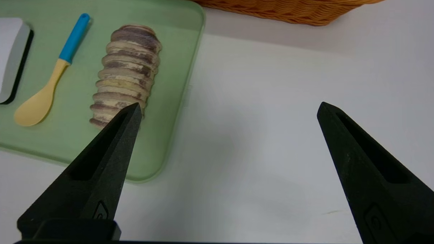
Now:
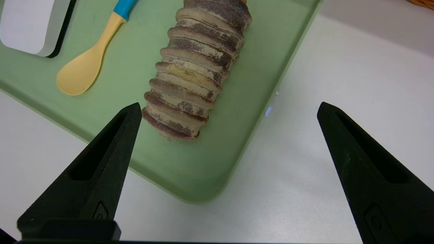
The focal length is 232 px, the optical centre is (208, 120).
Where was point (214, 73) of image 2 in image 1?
[139, 80]
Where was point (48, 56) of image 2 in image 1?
[4, 102]
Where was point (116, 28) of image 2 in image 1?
[62, 70]
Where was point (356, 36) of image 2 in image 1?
[233, 42]
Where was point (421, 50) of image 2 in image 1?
[273, 42]
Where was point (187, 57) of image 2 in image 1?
[116, 72]
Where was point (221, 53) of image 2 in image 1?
[141, 66]
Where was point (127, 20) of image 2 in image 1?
[70, 63]
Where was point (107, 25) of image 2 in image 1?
[54, 69]
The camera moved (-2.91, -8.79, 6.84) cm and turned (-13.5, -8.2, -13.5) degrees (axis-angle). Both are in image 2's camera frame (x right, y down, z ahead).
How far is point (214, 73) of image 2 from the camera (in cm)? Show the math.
Match in image 1: (139, 80)
Lens distortion: small
Without the rotation = (139, 80) rotated by (13.5, 8.2, 13.5) degrees = (188, 10)
Shift in y = 10 - 73 = -63 px
Pixels from centre = 10 - 120 = -110 px
Depth = (focal length × move down - pixels from centre × move ahead) / shift = (232 × (-8.79) - (-110) × 6.84) / (-63) = (-2039.28 - (-752.4)) / (-63) = -1286.88 / (-63) = 20.4 cm
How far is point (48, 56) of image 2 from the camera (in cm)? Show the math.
Match in image 1: (4, 102)
Lens distortion: small
Without the rotation = (4, 102) rotated by (13.5, 8.2, 13.5) degrees = (61, 8)
Shift in y = 8 - 56 = -48 px
Pixels from centre = 8 - 120 = -112 px
Depth = (focal length × move down - pixels from centre × move ahead) / shift = (232 × (-8.79) - (-112) × 6.84) / (-48) = (-2039.28 - (-766.08)) / (-48) = -1273.2 / (-48) = 26.5 cm
